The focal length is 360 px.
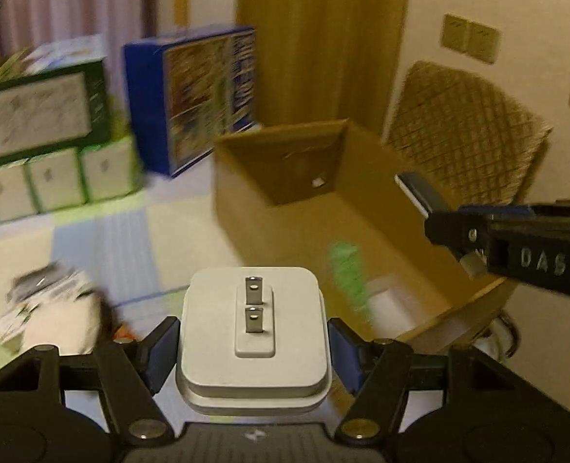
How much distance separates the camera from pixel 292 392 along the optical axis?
0.120 metres

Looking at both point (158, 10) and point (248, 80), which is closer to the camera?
point (248, 80)

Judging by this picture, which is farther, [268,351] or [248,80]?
[248,80]

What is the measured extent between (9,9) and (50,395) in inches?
61.18

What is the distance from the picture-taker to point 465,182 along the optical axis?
2.606 ft

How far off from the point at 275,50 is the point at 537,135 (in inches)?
23.85

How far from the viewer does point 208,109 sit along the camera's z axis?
61.9 cm

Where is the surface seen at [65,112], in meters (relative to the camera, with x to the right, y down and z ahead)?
(-0.303, -0.170, 0.424)

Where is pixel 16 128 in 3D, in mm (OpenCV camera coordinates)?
(-373, -148, 396)

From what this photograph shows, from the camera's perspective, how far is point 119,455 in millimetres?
51

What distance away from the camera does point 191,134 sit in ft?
1.972

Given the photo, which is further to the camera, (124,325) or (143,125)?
(143,125)

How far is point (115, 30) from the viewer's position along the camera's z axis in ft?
3.972

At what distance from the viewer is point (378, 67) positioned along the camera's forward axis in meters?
0.947

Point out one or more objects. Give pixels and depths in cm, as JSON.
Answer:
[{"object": "white charger", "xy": [252, 336], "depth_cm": 13.0}, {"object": "boxes", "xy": [41, 131], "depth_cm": 41.9}]

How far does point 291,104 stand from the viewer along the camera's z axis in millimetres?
877

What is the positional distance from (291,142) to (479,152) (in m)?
0.510

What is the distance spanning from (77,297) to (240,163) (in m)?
0.269
